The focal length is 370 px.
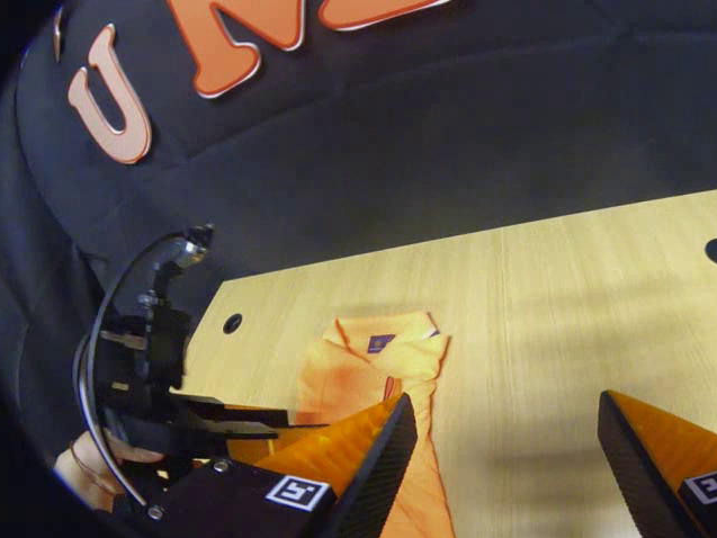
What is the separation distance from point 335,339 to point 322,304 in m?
0.104

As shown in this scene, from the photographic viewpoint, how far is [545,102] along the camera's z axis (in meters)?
0.329

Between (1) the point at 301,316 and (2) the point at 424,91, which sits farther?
(1) the point at 301,316

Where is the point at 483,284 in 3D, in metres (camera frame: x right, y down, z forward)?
(0.170, 0.025, 0.473)

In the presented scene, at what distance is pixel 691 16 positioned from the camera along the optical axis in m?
0.159

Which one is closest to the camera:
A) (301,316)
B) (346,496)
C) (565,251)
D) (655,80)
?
(346,496)

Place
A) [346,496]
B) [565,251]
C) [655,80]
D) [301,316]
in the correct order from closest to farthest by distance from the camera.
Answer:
[346,496] < [655,80] < [565,251] < [301,316]

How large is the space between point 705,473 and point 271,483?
118mm

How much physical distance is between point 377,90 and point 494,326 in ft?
1.155

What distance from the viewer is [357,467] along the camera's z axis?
9.8 cm

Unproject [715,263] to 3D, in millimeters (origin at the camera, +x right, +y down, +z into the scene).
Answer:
(431, -1, 283)

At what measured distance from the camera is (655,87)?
0.253 meters

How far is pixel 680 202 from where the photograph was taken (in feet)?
1.229

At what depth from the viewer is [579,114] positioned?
12.81 inches

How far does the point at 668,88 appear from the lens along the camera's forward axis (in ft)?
0.808

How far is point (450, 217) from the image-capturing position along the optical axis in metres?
0.533

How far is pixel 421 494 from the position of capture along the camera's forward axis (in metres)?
0.294

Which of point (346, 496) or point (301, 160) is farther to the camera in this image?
point (301, 160)

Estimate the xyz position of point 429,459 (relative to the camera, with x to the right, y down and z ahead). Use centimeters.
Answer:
(5.3, 22.2, 32.2)

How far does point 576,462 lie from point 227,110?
2.037 feet

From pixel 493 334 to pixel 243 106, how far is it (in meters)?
0.470

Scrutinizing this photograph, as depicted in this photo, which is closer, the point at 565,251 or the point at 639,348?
the point at 639,348

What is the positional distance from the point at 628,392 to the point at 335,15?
21.18 inches
